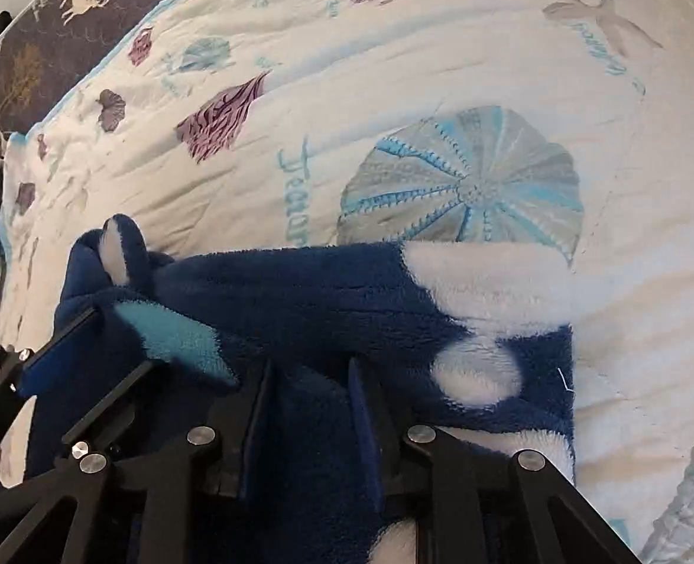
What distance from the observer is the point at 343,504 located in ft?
0.285

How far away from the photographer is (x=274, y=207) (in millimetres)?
172

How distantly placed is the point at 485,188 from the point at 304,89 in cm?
13.5

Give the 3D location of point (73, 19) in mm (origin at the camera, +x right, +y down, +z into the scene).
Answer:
(-762, -753, 603)

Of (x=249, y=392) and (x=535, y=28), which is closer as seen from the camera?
(x=249, y=392)

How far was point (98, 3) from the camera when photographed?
22.73 inches

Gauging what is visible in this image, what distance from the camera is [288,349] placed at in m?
0.120

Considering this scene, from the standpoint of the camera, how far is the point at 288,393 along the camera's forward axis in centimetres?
11.0

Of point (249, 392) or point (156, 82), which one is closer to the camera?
point (249, 392)

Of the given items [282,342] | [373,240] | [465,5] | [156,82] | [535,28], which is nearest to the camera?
[282,342]

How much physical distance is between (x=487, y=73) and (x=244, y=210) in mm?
152

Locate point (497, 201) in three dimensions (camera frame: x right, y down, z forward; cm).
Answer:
(5.9, -3.1, 13.2)

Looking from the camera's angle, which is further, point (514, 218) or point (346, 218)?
point (346, 218)

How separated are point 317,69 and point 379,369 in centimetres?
19.7

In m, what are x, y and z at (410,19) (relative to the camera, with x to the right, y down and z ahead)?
(0.051, -0.188, 0.210)

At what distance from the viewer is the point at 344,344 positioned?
11.5cm

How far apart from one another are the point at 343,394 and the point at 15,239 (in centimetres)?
118.6

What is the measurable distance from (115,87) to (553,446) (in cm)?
82.1

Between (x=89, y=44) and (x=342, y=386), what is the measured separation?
1.071m

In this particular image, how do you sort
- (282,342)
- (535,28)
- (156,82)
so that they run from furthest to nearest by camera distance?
(156,82), (535,28), (282,342)

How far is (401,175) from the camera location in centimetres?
15.3

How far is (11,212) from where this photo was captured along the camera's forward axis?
0.745 metres

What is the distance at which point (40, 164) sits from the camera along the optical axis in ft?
2.373
